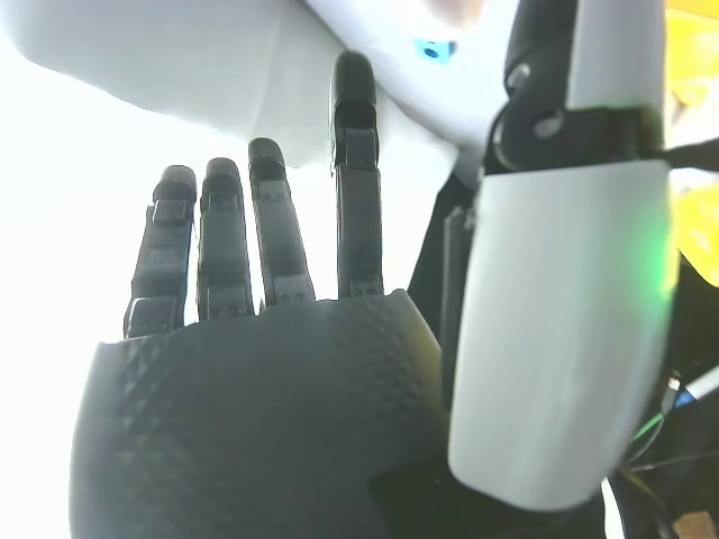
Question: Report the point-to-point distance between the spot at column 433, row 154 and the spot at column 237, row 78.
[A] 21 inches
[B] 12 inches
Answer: B

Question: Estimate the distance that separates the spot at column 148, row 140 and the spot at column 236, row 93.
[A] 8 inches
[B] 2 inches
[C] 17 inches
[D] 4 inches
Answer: D

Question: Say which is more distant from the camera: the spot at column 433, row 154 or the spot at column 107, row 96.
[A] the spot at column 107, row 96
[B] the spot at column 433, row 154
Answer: B

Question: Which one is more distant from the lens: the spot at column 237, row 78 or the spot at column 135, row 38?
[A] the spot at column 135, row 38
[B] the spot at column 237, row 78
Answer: B

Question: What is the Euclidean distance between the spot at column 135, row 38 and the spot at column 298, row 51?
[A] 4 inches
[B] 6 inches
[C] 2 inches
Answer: B

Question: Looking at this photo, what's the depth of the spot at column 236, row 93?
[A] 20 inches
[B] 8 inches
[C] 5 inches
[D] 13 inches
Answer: D

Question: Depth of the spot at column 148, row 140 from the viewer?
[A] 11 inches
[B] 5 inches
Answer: A

